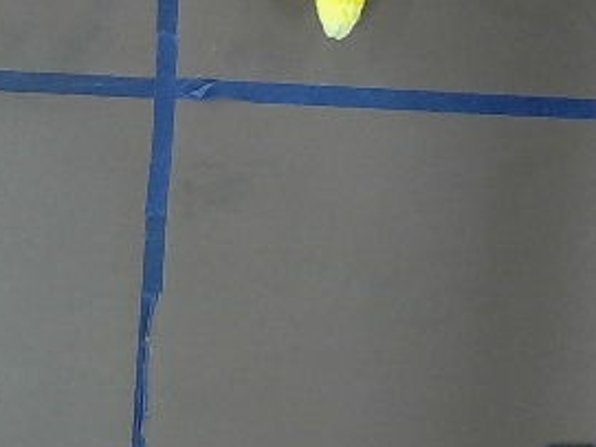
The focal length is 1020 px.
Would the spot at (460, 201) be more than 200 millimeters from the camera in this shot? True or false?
true

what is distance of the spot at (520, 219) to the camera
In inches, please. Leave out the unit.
20.7

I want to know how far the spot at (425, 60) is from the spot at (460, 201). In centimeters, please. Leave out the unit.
7.2

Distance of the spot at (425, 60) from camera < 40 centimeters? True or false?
false

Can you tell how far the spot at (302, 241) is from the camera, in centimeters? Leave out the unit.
51.1

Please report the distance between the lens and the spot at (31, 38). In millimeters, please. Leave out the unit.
468

